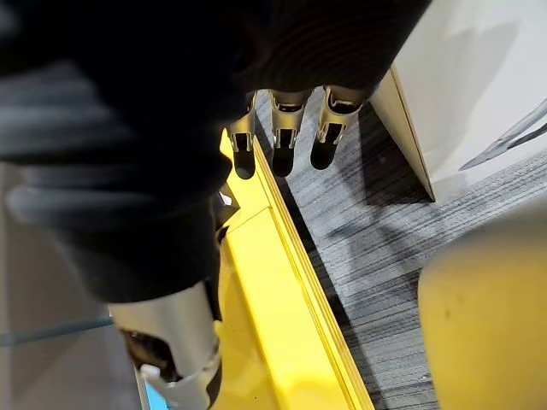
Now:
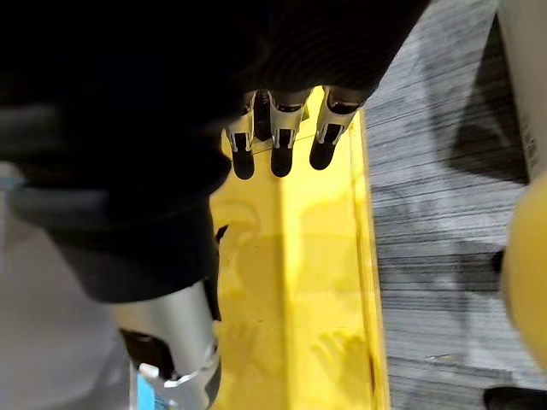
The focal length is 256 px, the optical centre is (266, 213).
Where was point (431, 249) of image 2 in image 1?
[383, 277]
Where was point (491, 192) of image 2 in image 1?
[406, 215]
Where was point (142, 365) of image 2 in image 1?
on the gripper
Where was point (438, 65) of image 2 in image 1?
hidden
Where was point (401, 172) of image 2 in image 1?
[335, 219]
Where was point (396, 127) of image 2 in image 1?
[316, 187]
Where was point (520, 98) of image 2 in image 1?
[395, 140]
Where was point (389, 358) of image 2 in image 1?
[392, 391]
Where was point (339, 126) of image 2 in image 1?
on the gripper
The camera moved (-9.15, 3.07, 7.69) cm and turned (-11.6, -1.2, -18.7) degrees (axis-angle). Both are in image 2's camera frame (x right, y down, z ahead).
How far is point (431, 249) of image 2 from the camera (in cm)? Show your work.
Match in image 1: (383, 277)
Lens distortion: small
With the camera's turn undone = (383, 277) rotated by (11.6, 1.2, 18.7) degrees = (367, 259)
Parallax in x = 367 - 431 = -64 px
Pixels from centre = 367 - 266 = 101 px
Depth = (focal length * move right - pixels from centre * move ahead) / parallax = (256 * (-9.15) - 101 * 7.69) / (-64) = (-2342.4 - 776.69) / (-64) = -3119.09 / (-64) = 48.7 cm
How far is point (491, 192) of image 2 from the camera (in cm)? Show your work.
Match in image 1: (406, 215)
Lens distortion: small
With the camera's turn undone = (406, 215) rotated by (11.6, 1.2, 18.7) degrees = (413, 210)
Parallax in x = 413 - 491 = -78 px
Pixels from centre = 413 - 266 = 147 px
Depth = (focal length * move right - pixels from centre * move ahead) / parallax = (256 * (-9.15) - 147 * 7.69) / (-78) = (-2342.4 - 1130.43) / (-78) = -3472.83 / (-78) = 44.5 cm
